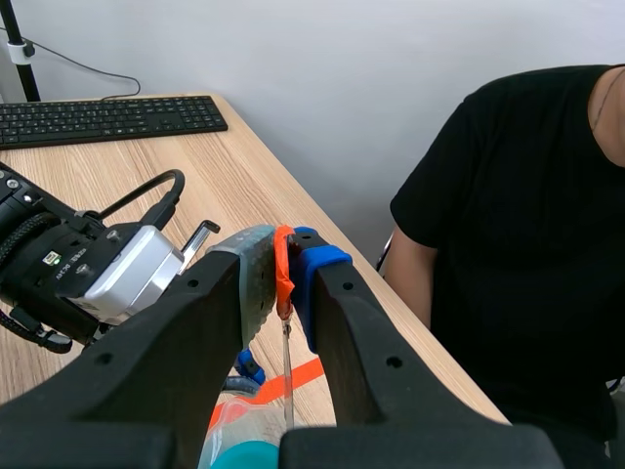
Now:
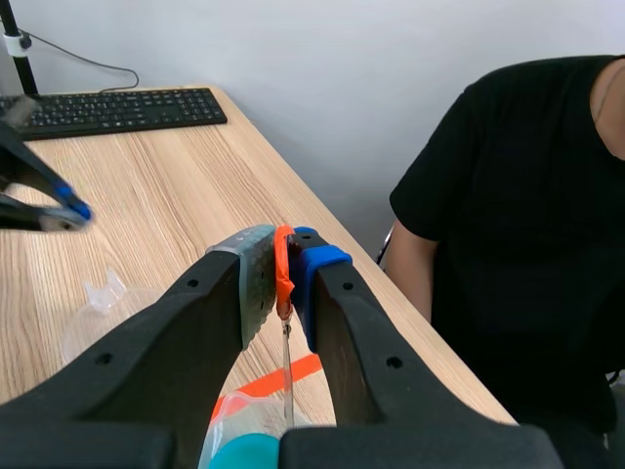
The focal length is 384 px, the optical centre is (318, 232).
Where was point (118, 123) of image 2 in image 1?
[120, 130]
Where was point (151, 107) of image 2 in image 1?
[153, 115]
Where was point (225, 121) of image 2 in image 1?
[225, 128]
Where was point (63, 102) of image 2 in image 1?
[65, 109]
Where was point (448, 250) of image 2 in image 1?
[448, 257]
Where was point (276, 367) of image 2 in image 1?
[276, 375]
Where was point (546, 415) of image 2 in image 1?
[547, 424]
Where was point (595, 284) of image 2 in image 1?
[594, 291]
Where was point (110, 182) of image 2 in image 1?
[111, 188]
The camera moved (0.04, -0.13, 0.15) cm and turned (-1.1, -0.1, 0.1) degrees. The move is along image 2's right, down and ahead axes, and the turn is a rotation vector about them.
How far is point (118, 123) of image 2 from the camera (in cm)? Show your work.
Same point in image 1: (120, 130)
Lens distortion: small
Corrected for the turn = (120, 130) rotated by (1.1, 0.1, -0.1) degrees = (120, 123)
Shift in x = 120 - 118 = 2 px, too small to triangulate
Depth by eye ≈ 64.6 cm
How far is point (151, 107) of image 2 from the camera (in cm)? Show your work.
Same point in image 1: (153, 115)
Lens distortion: small
Corrected for the turn = (153, 115) rotated by (1.1, 0.1, -0.1) degrees = (153, 107)
Shift in x = 153 - 151 = 2 px, too small to triangulate
Depth by eye ≈ 69.7 cm
